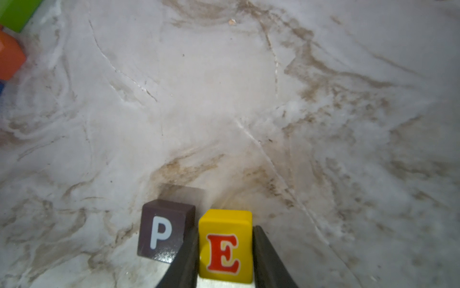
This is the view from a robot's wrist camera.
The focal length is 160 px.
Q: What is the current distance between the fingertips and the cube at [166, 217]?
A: 1.5 inches.
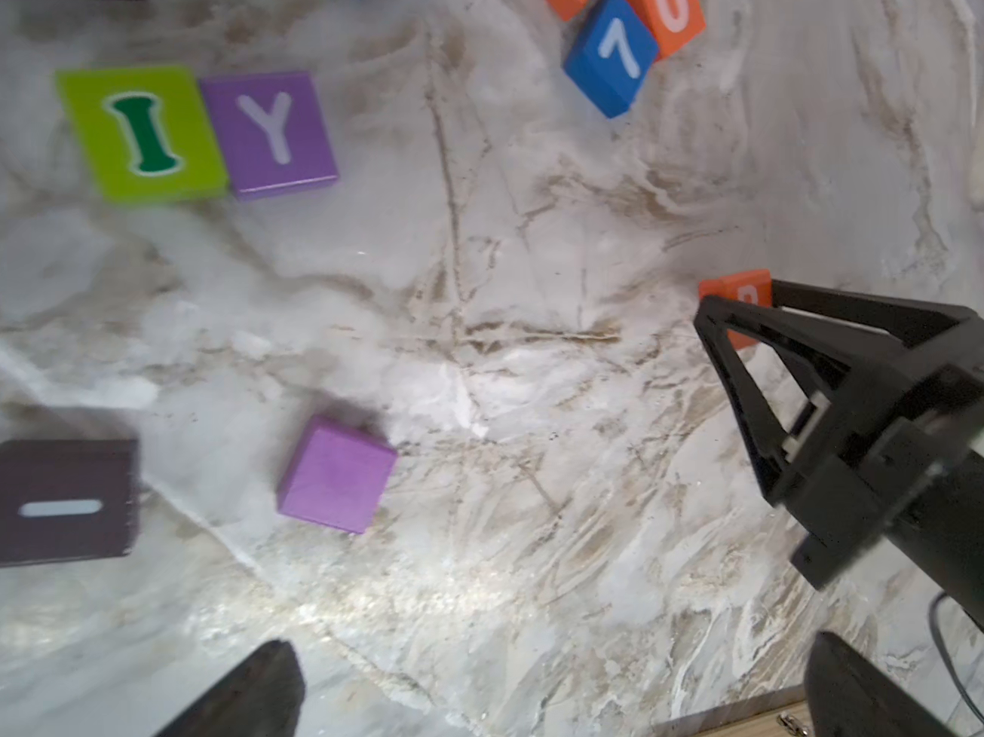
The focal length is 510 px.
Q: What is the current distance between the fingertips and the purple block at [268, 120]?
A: 6.0 inches.
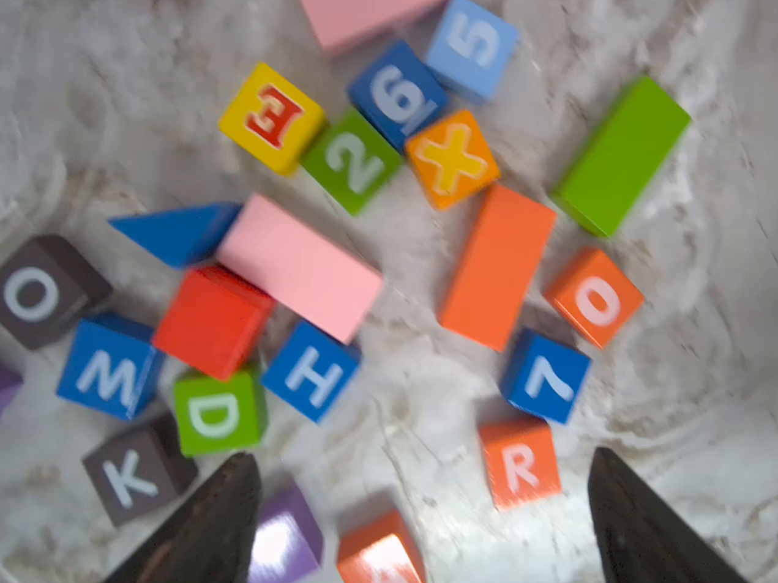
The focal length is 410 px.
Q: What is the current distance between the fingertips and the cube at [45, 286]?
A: 6.1 inches.
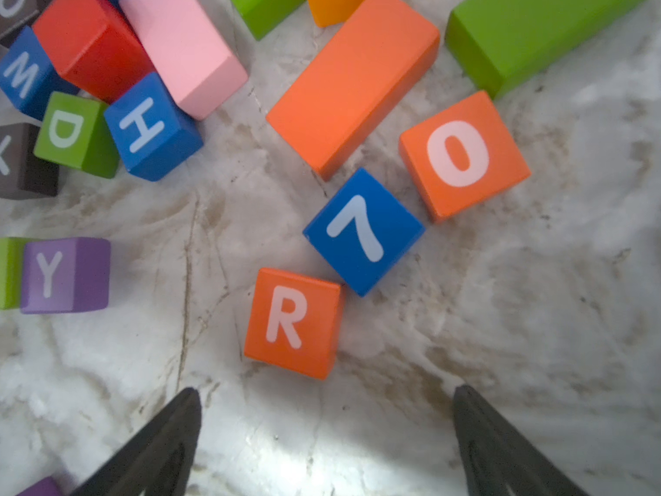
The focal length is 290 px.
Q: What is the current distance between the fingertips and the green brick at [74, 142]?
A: 5.6 inches.
